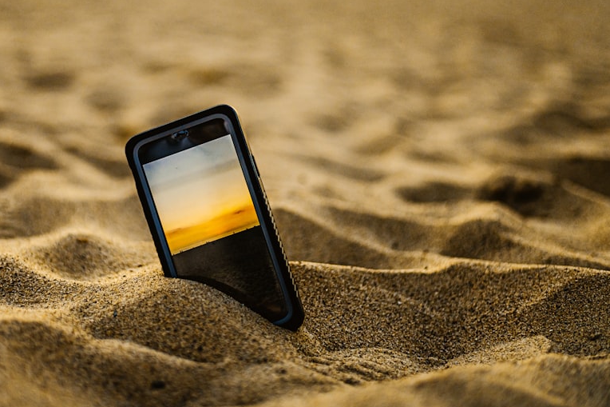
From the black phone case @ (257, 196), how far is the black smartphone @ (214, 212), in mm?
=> Approximately 31 millimeters.
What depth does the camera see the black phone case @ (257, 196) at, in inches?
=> Approximately 16.8 inches.
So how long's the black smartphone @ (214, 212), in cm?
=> Approximately 15.5 centimeters.
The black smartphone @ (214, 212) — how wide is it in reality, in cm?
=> Approximately 7.9 centimeters.
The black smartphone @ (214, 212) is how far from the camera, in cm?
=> Approximately 43.4 centimeters.
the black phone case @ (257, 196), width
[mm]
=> Approximately 84 millimeters.
